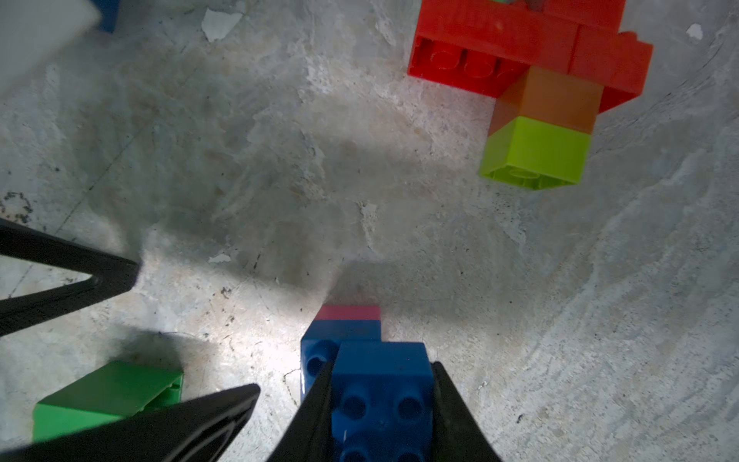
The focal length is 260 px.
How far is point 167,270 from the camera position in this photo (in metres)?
0.135

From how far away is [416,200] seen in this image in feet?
0.452

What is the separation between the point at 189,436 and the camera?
73 mm

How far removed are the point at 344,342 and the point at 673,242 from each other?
186 millimetres

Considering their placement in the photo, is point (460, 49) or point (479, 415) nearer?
point (460, 49)

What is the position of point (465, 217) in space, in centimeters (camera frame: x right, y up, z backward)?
(4.8, 0.6, -13.9)

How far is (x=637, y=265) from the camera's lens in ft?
0.472

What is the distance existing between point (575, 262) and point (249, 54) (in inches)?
7.93

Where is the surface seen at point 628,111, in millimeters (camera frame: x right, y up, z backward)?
(136, 59, -140)

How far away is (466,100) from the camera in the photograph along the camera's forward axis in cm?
13.7

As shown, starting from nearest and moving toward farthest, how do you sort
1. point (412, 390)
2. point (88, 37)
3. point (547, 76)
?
1. point (412, 390)
2. point (547, 76)
3. point (88, 37)

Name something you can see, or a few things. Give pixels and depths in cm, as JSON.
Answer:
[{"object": "blue brick", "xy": [382, 384], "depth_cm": 8.1}]

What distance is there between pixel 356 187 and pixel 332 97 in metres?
0.045

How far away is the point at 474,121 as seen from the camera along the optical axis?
137 mm

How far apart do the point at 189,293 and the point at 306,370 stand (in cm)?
8.1

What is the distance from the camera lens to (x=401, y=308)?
0.140 meters

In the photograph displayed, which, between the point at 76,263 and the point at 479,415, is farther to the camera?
the point at 479,415

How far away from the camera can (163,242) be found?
0.134m
